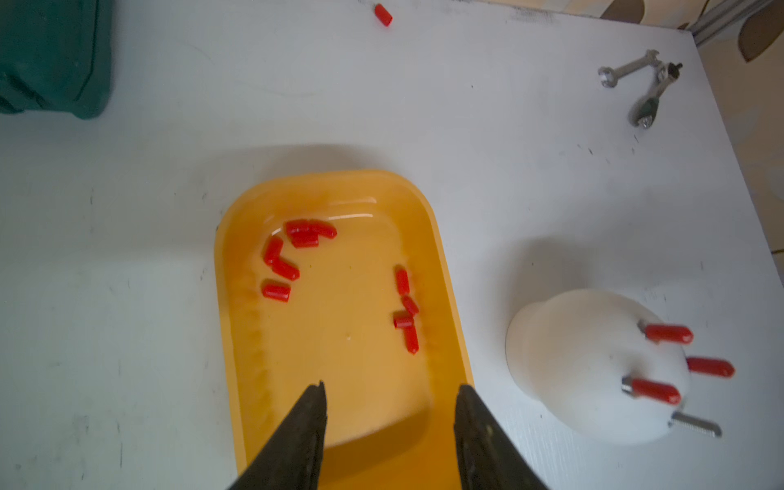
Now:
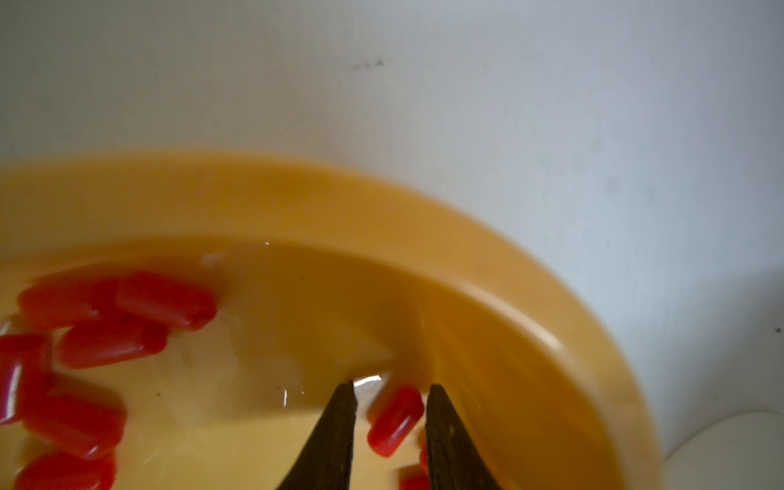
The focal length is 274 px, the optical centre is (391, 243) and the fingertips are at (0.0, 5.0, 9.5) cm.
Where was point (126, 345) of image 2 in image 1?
[311, 241]
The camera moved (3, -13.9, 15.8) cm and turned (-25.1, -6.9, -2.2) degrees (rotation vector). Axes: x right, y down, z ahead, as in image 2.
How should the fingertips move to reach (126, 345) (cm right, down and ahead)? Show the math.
Match in image 1: (311, 241)
Lens distortion: small
Without the rotation = (311, 241) rotated by (25.1, 6.9, 2.2) degrees = (342, 111)
Disparity in y = 111 - 345 = -234 px
Pixels from centre = 111 - 243 = -132 px
Depth = (focal length · move down - pixels from centre · move ahead) / disparity = (274 · (-13.9) - (-132) · 15.8) / (-234) = (-3808.6 - (-2085.6)) / (-234) = -1723 / (-234) = 7.4 cm
Right of the camera = (x - centre x) · depth / focal length = (126 - 391) · 7.4 / 274 = -7.2 cm
Down from the camera = (y - centre y) · depth / focal length = (345 - 243) · 7.4 / 274 = 2.8 cm
Offset = (right, down, depth) - fingertips = (-7.2, 2.8, 7.4) - (0.0, 5.0, 9.5) = (-7.2, -2.2, -2.1) cm
Between the fingers? no
